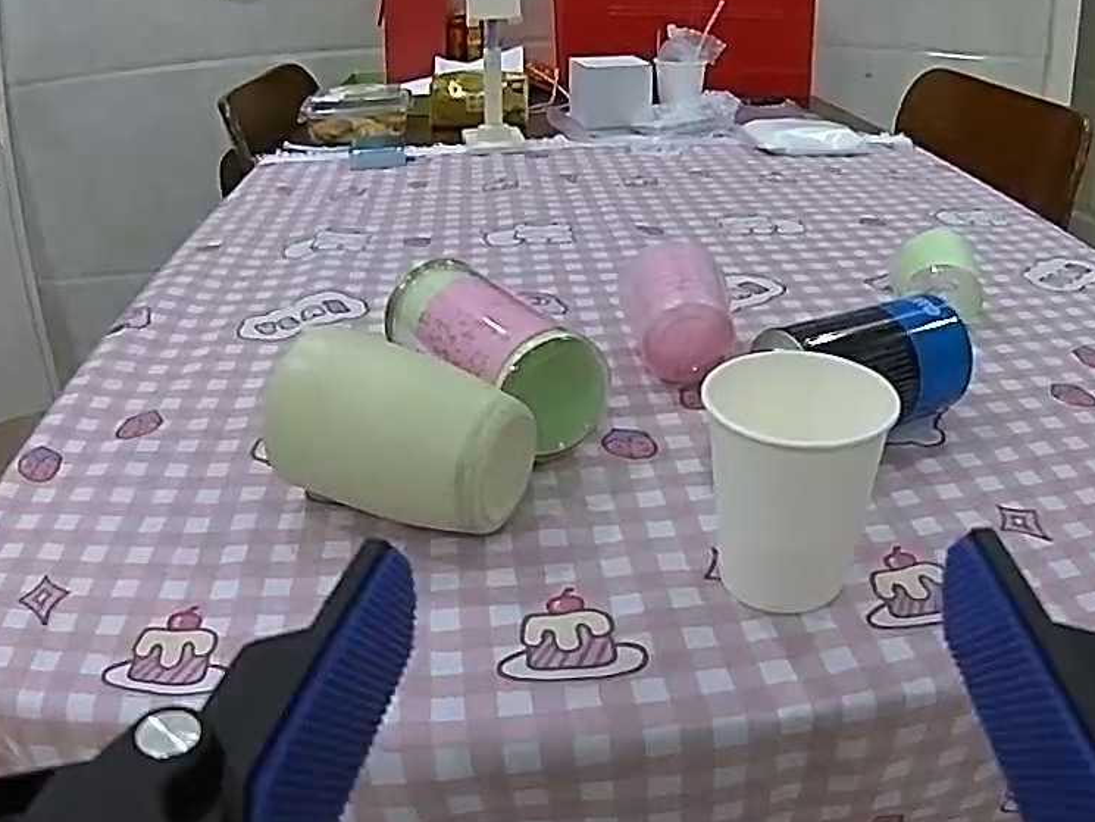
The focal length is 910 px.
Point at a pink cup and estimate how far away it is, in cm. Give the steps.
Pixel: (682, 311)
Edges: (633, 333), (727, 294)
Size in pixels = sqrt((727 - 633)**2 + (333 - 294)**2) = 102 px
Actual size ~ 5.8 cm
Distance = focal length * actual size / size in pixels = 910 * 5.8 / 102 = 51.7 cm
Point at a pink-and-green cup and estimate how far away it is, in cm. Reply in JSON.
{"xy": [506, 340], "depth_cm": 42.7}
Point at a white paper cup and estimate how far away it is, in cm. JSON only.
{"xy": [795, 475], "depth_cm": 31.3}
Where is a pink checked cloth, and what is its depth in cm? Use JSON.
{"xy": [609, 744], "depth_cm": 28.5}
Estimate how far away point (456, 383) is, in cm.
37.4
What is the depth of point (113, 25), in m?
1.350
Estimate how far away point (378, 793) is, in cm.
27.3
